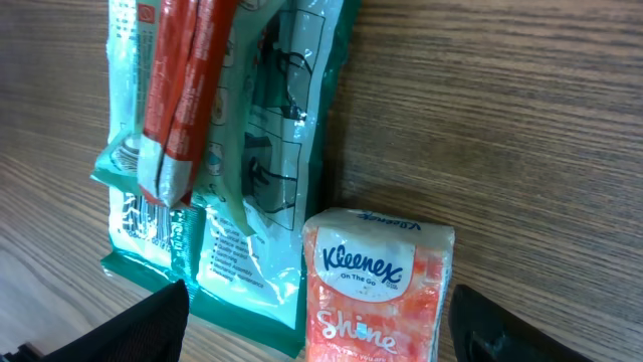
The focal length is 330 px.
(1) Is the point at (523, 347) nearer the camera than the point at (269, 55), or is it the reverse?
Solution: point at (523, 347)
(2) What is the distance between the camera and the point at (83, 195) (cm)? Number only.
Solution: 24.0
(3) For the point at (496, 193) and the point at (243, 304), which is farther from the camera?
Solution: point at (243, 304)
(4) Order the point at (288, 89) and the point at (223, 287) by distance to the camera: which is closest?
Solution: point at (288, 89)
